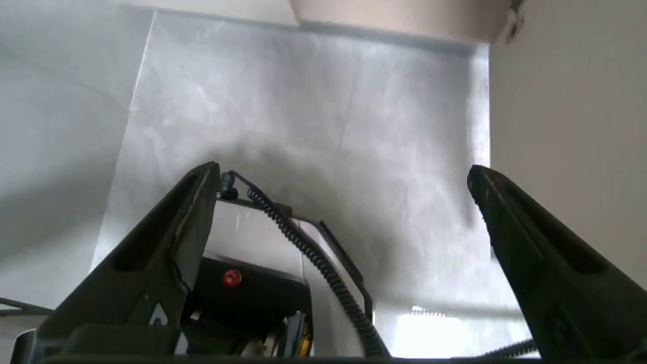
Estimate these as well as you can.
Query: camera to the spot at pixel [161, 188] distance pls
(in centimetres) Answer in JSON.
Result: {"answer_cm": 83.3}
Query: Depth estimate for the spot at pixel [92, 191], please. (in centimetres) Answer in JSON.
Result: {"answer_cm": 80.4}
Query: How far into the scene is the spot at pixel [360, 68], counting from the camera (centimetres)? Answer in JSON.
Result: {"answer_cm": 79.3}
